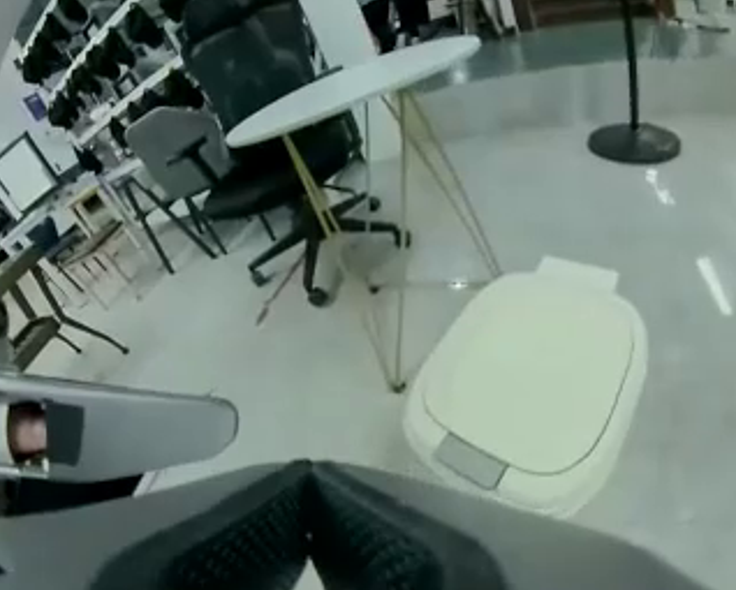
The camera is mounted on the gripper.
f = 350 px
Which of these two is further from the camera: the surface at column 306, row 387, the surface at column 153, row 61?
the surface at column 153, row 61

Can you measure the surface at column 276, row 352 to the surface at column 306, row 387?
0.20 meters

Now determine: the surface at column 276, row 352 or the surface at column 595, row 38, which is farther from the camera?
the surface at column 595, row 38

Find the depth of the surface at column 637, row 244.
0.94 meters

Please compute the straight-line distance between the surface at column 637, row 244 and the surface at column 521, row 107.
1.13 meters

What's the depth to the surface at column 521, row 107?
1.69 meters

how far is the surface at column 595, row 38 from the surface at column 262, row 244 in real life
2.60 meters

